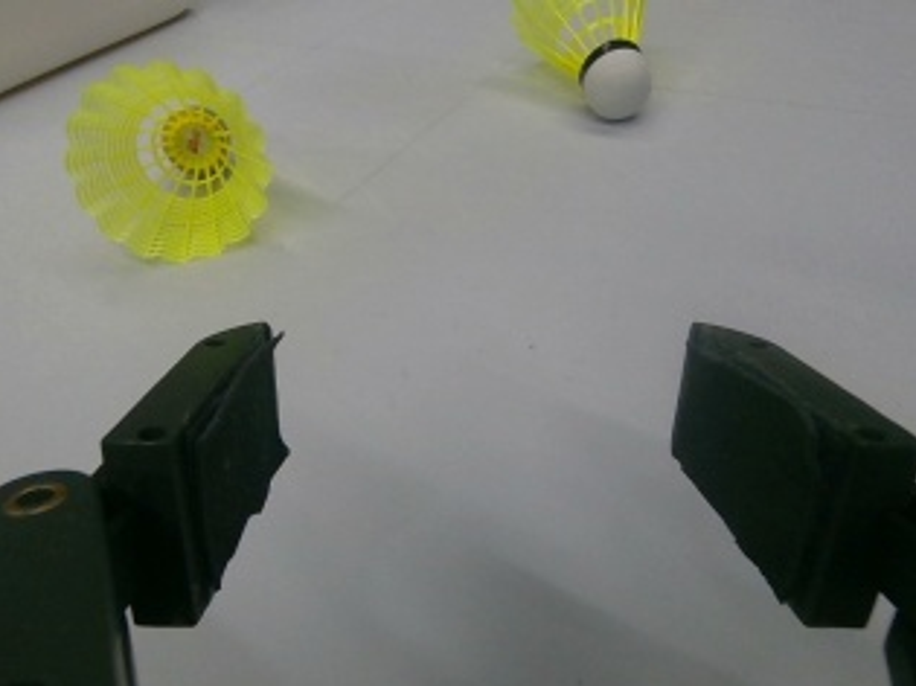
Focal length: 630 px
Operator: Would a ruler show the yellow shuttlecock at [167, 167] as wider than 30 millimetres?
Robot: yes
